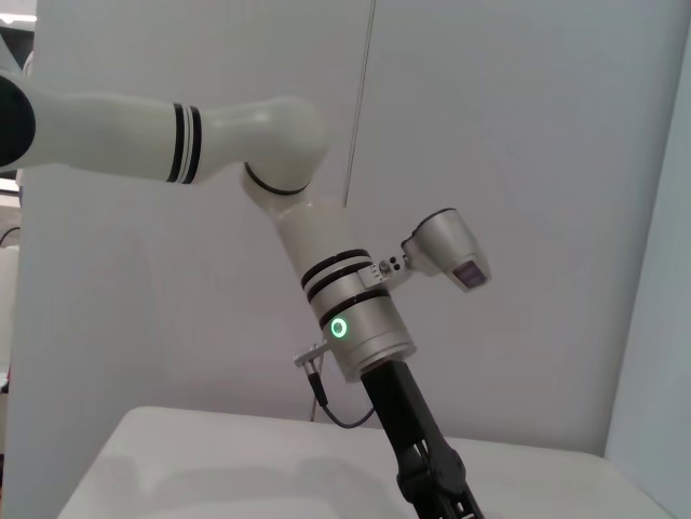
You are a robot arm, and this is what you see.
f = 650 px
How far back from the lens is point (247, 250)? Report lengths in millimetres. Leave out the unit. 754
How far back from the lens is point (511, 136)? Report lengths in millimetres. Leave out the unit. 749
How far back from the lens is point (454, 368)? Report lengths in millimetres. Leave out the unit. 794
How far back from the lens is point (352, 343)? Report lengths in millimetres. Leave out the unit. 457
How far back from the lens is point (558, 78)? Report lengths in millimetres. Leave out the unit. 741
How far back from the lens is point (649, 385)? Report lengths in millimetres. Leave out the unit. 736
